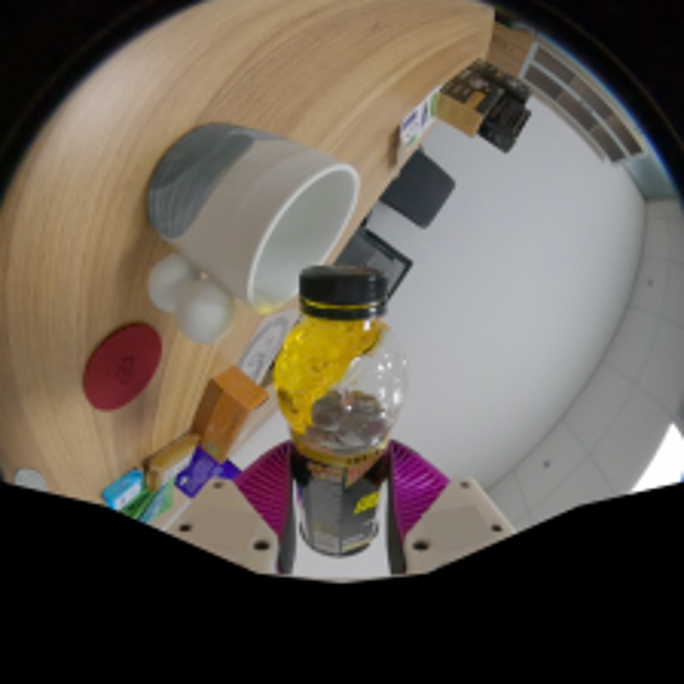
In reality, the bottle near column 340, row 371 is 1.8 in wide.
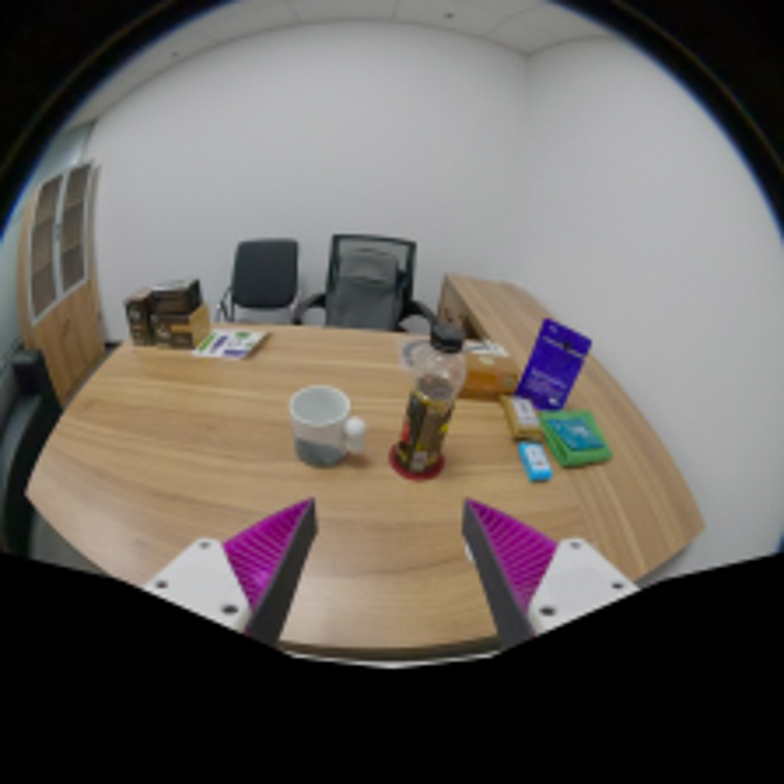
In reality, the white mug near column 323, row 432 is 3.9 in wide.
